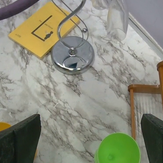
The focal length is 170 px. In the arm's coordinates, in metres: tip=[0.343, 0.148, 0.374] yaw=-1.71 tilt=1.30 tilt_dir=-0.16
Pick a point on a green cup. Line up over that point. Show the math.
Green cup: at (118, 155)
Where the gripper would land: (82, 155)
Error right in the image ≈ 0.082 m
Error up in the image ≈ -0.008 m
Image right, in the arm's axes = (cos(yaw), sin(yaw)) = (cos(-1.71), sin(-1.71)) = (-0.139, -0.990)
Image up, in the arm's axes = (-sin(yaw), cos(yaw)) = (0.990, -0.139)
Move = error right × image right + error up × image up = 0.082 × (-0.139, -0.990) + (-0.008) × (0.990, -0.139) = (-0.019, -0.080) m
New position = tip + move = (0.343, 0.148) + (-0.019, -0.080) = (0.324, 0.068) m
Distance to move = √((-0.019)² + (-0.080)²) = 0.082 m
Lined up before the move (within 0.02 m)? 0.082 ≥ 0.02, so no
